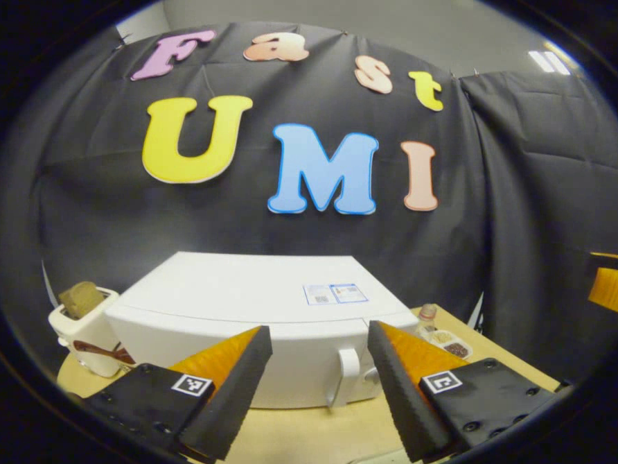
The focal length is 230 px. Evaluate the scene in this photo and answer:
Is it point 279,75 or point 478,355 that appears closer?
point 478,355

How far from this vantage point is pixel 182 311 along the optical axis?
0.237 m

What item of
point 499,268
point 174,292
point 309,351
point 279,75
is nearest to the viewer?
point 309,351

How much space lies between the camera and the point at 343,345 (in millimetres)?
237

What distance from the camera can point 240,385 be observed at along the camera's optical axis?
0.248 ft

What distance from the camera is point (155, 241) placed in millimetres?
552

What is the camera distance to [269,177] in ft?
2.108

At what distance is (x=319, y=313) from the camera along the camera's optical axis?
0.271 m

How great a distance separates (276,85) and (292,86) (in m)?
0.056

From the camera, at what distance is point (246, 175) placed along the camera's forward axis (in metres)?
0.620

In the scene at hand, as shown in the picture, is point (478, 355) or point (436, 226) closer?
point (478, 355)

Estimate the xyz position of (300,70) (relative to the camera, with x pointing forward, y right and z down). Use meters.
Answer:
(0.596, -0.041, -0.660)

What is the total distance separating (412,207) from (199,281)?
2.461 ft

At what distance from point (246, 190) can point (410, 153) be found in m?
0.636

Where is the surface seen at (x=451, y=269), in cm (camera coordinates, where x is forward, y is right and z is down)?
(81.9, 62.6, 18.9)

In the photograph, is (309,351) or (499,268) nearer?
(309,351)

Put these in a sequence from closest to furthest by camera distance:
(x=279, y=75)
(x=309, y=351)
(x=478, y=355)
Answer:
(x=309, y=351), (x=478, y=355), (x=279, y=75)

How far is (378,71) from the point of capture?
68.4 centimetres

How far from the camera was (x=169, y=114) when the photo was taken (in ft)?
1.650

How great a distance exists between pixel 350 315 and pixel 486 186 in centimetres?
100.4

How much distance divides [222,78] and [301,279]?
29.77 inches

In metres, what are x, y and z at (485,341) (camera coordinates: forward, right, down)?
(0.446, 0.551, 0.398)

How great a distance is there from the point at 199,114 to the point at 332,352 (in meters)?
0.762
